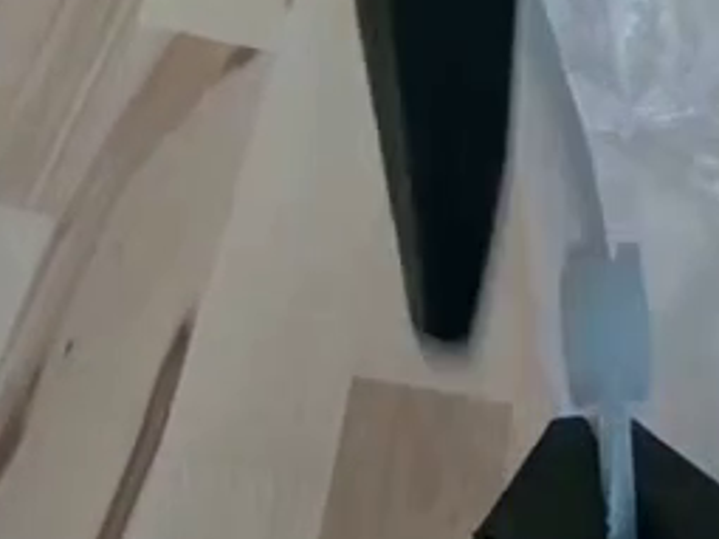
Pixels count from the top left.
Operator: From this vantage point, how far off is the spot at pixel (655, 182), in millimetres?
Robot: About 288 millimetres.
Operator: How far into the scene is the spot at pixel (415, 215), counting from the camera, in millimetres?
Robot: About 79 millimetres.
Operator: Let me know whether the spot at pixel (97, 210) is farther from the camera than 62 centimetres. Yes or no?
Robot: No.
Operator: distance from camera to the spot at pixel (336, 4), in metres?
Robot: About 0.315 metres.
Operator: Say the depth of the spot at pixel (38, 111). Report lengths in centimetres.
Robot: About 28.6 centimetres.
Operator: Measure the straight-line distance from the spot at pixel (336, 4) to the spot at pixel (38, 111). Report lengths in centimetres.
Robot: About 9.9 centimetres.
